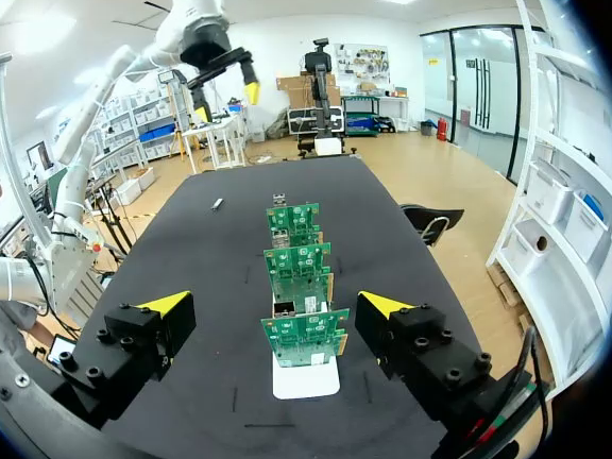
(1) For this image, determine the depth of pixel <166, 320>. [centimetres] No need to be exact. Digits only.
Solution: 7
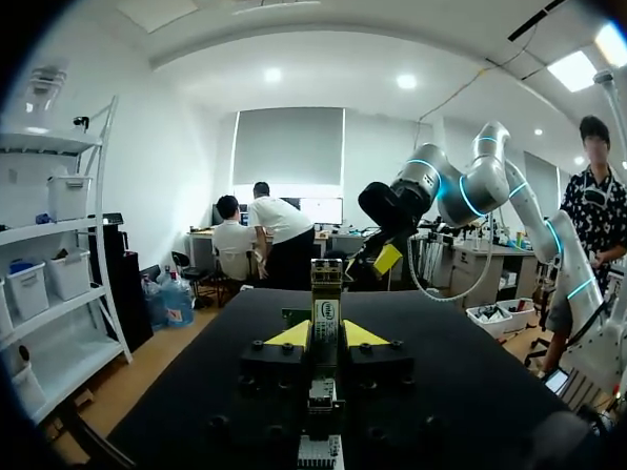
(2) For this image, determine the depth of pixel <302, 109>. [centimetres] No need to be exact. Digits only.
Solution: 295
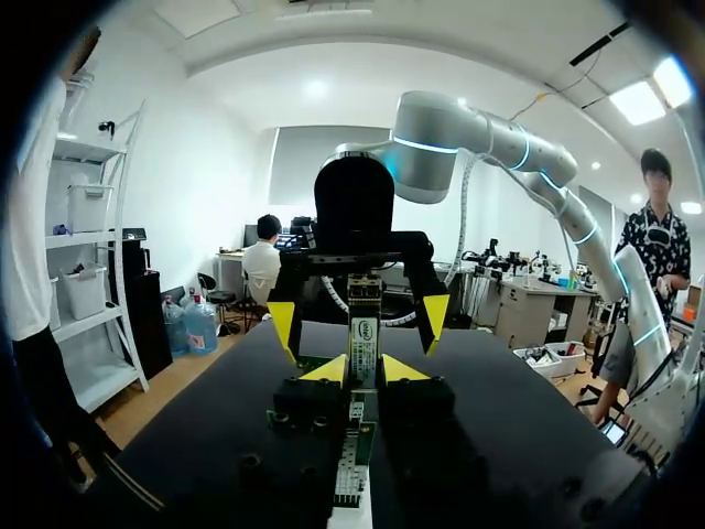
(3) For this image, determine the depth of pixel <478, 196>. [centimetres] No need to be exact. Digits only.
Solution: 281
